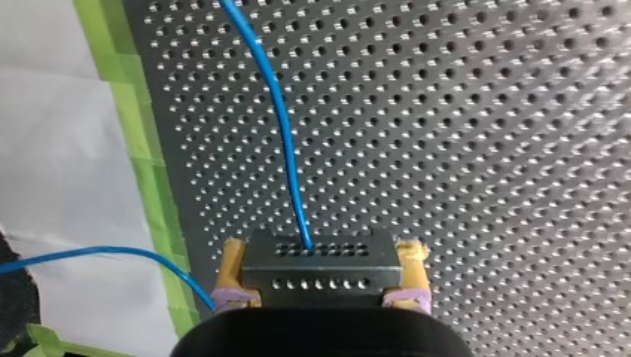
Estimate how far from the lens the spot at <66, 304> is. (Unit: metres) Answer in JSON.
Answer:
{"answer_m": 0.672}
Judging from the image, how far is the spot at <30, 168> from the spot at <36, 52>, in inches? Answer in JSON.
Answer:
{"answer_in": 6.5}
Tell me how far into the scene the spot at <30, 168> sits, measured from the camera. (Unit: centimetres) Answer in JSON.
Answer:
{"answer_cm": 54.4}
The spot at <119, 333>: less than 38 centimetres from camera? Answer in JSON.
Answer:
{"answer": false}
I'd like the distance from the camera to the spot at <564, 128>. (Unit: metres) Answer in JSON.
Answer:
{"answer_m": 0.345}
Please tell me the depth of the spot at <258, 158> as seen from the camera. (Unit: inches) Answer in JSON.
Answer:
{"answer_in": 17.1}
